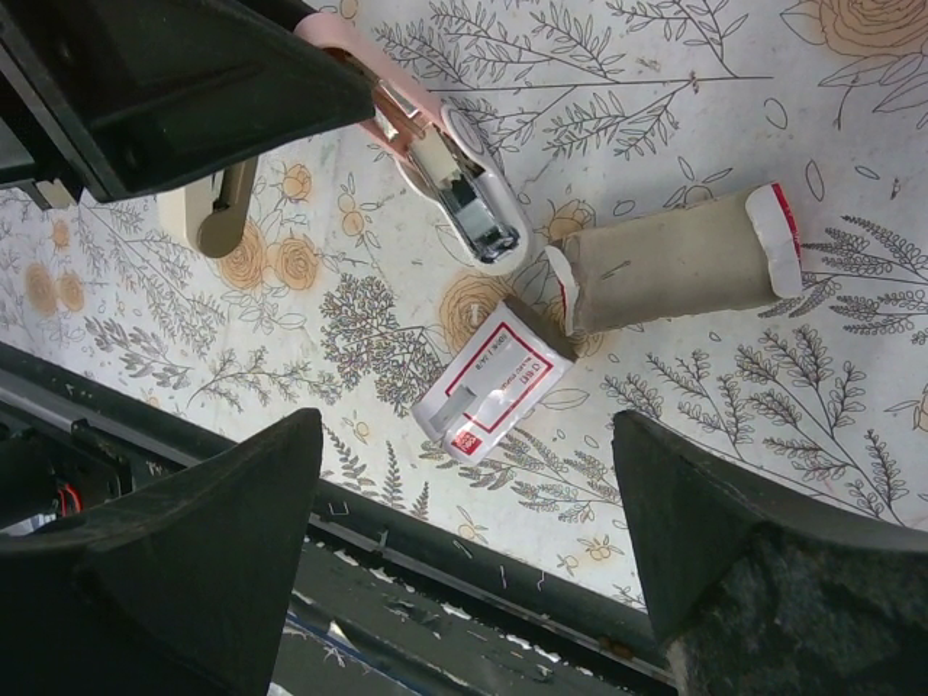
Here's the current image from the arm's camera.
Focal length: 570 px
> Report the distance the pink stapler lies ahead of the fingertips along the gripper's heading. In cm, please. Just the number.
10.8
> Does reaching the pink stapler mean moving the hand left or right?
left
